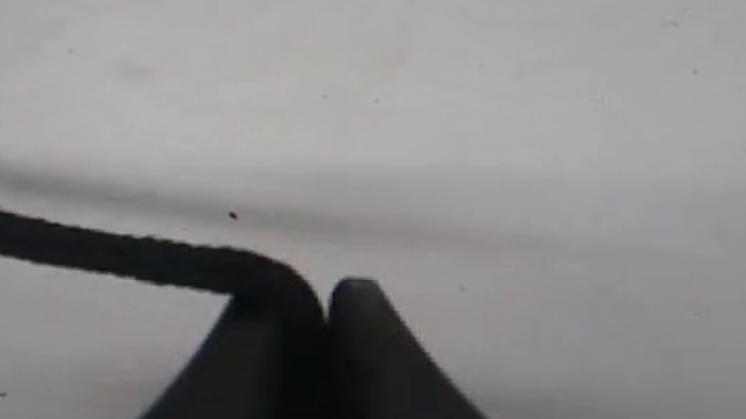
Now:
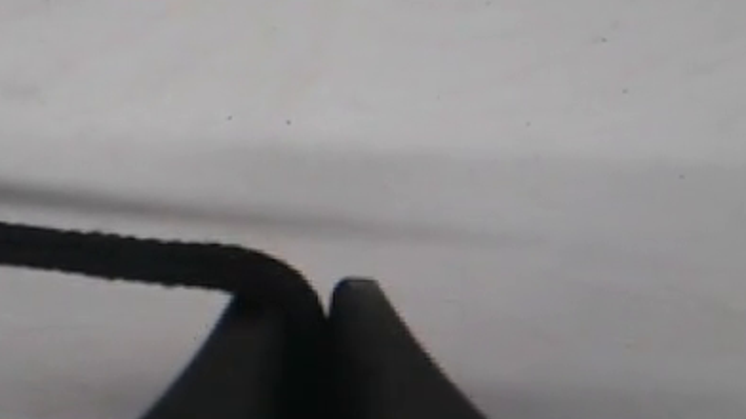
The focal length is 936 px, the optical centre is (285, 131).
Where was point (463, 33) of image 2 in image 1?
[535, 16]
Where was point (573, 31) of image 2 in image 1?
[640, 13]
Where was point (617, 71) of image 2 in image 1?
[682, 50]
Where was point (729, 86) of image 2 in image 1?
out of view
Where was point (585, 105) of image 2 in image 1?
[651, 82]
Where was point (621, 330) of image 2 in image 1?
[686, 292]
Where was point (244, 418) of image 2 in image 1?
on the gripper
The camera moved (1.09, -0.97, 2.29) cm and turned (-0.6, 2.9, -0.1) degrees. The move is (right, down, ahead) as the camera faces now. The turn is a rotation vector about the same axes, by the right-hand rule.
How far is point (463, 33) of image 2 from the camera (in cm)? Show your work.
In image 1: (535, 16)
Lens distortion: small
Corrected for the turn = (535, 16) rotated by (0.6, -2.9, 0.1) degrees = (485, 8)
Disparity in y = 8 − 33 = -25 px
Pixels from centre = 8 − 131 = -123 px
Depth = (focal length × move down − pixels from centre × move ahead) / disparity = (936 × (-0.97) − (-123) × 2.29) / (-25) = (-907.92 − (-281.67)) / (-25) = -626.25 / (-25) = 25.1 cm
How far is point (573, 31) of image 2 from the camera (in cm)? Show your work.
In image 1: (640, 13)
Lens distortion: small
Corrected for the turn = (640, 13) rotated by (0.6, -2.9, 0.1) degrees = (587, 6)
Disparity in y = 6 − 31 = -25 px
Pixels from centre = 6 − 131 = -125 px
Depth = (focal length × move down − pixels from centre × move ahead) / disparity = (936 × (-0.97) − (-125) × 2.29) / (-25) = (-907.92 − (-286.25)) / (-25) = -621.67 / (-25) = 24.9 cm
